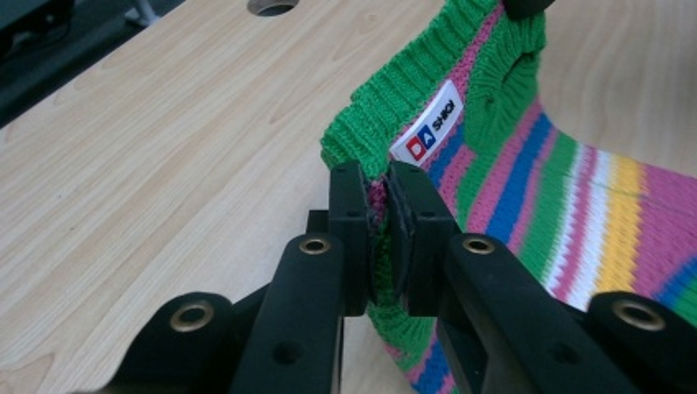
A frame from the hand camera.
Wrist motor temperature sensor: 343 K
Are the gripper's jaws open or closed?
Closed on the fabric
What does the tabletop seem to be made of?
Light wood or wood laminate
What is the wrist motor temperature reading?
The wrist motor temperature reading is 343 K.
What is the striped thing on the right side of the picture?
It is a colourful knitted item, perhaps a small garment.
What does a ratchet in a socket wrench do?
It lets the handle swing back freely while turning the fastener in only one direction.
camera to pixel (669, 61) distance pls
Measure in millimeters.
The range from the camera to pixel (669, 61) is 252 millimetres.
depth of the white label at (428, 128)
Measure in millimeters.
The camera is separated from the white label at (428, 128) by 131 millimetres.
